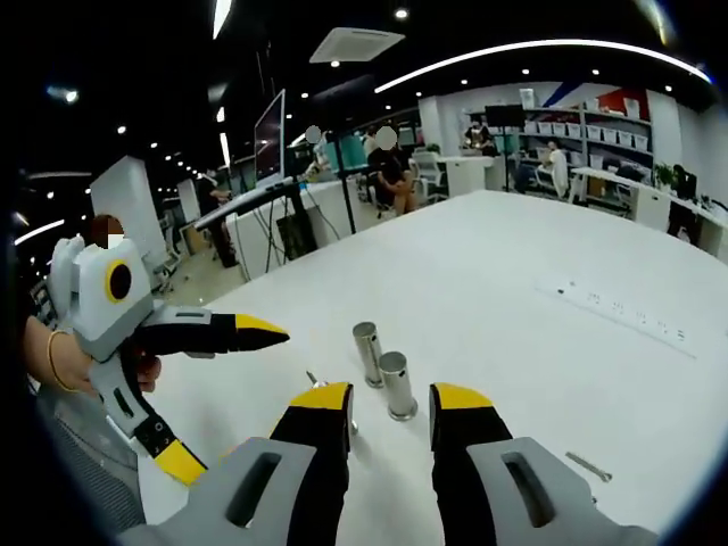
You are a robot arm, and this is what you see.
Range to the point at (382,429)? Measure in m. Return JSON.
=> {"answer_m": 0.17}
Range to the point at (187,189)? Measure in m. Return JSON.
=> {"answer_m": 3.61}
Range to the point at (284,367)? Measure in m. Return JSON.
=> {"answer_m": 0.24}
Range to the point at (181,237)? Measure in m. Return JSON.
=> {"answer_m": 3.63}
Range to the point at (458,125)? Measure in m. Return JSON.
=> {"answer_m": 4.86}
